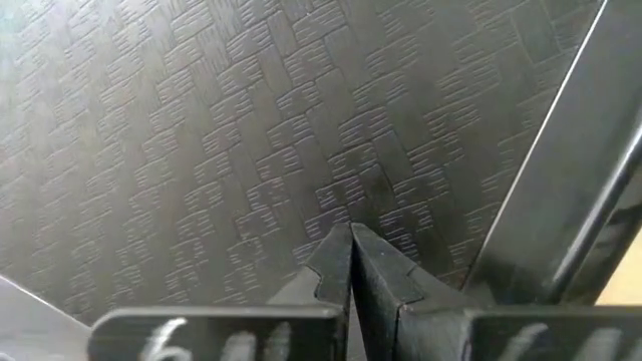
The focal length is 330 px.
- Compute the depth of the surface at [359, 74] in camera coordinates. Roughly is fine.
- 100 mm
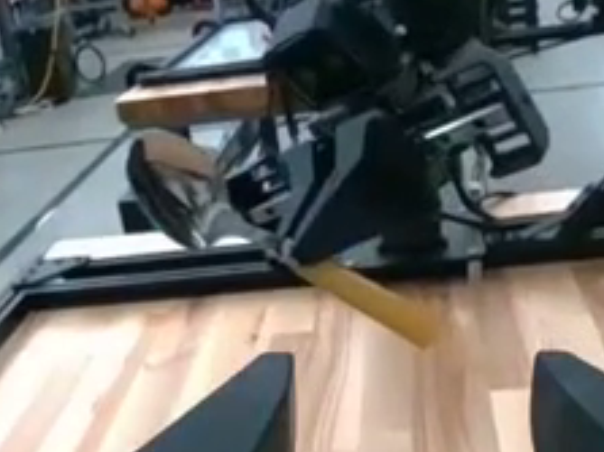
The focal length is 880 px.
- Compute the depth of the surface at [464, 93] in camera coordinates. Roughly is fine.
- 412 mm
